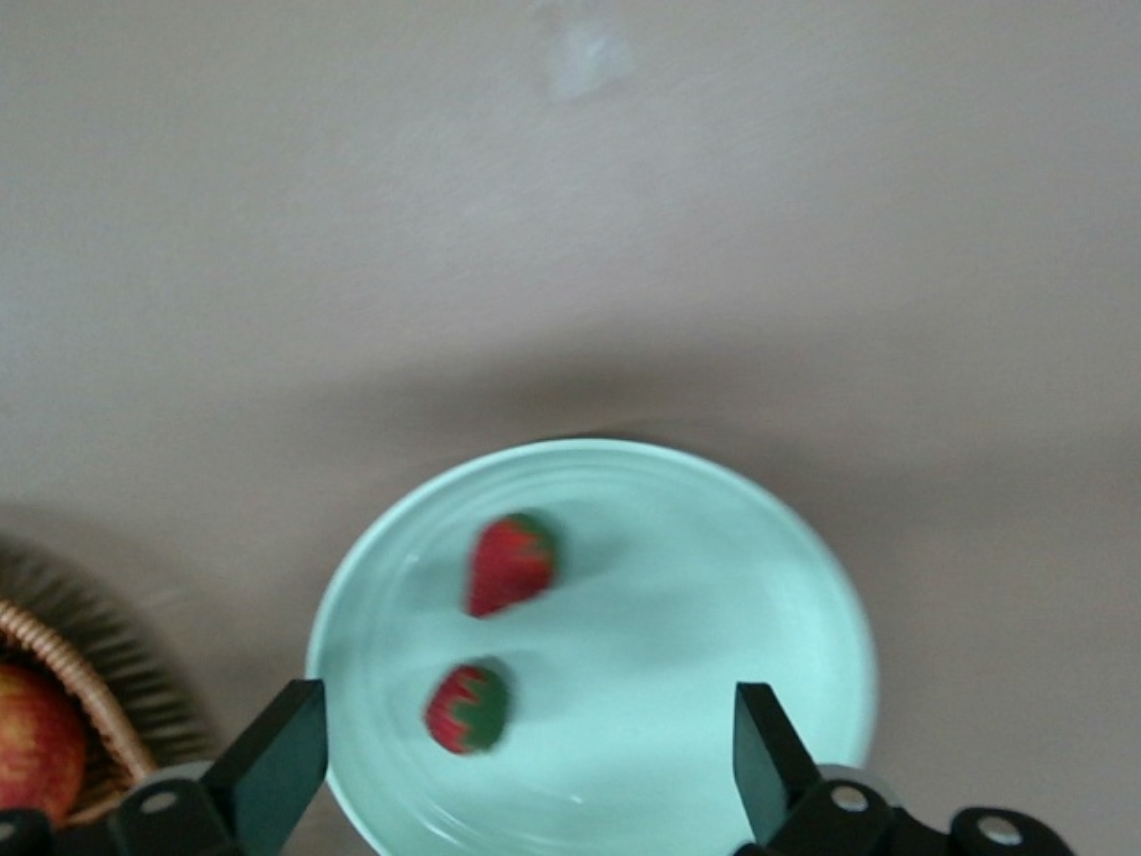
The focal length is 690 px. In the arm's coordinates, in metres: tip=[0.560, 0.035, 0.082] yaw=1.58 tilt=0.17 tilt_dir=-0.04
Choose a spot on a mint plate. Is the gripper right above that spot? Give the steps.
Mint plate: at (785, 571)
Where the gripper would land: (547, 560)
Gap right in the image ≈ 0.084 m
Gap up in the image ≈ -0.009 m
Image right, in the arm's axes = (cos(yaw), sin(yaw)) = (cos(1.58), sin(1.58)) = (-0.009, 1.000)
Image up, in the arm's axes = (-sin(yaw), cos(yaw)) = (-1.000, -0.009)
Move = gap right × image right + gap up × image up = 0.084 × (-0.009, 1.000) + (-0.009) × (-1.000, -0.009) = (0.008, 0.084) m
Goal = tip + move = (0.560, 0.035) + (0.008, 0.084) = (0.568, 0.119) m
Distance to move = √(0.008² + 0.084²) = 0.084 m
Lined up (within 0.02 m)? 0.084 ≥ 0.02, so no
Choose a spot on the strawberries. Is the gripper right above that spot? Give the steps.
Strawberries: at (510, 562)
Where the gripper would land: (547, 560)
Gap right in the image ≈ -0.012 m
Gap up in the image ≈ 0.002 m
Image right, in the arm's axes = (cos(yaw), sin(yaw)) = (cos(1.58), sin(1.58)) = (-0.009, 1.000)
Image up, in the arm's axes = (-sin(yaw), cos(yaw)) = (-1.000, -0.009)
Move = gap right × image right + gap up × image up = -0.012 × (-0.009, 1.000) + 0.002 × (-1.000, -0.009) = (-0.002, -0.012) m
Goal = tip + move = (0.560, 0.035) + (-0.002, -0.012) = (0.558, 0.023) m
Distance to move = √((-0.002)² + (-0.012)²) = 0.012 m
Lined up (within 0.02 m)? 0.012 < 0.02, so yes
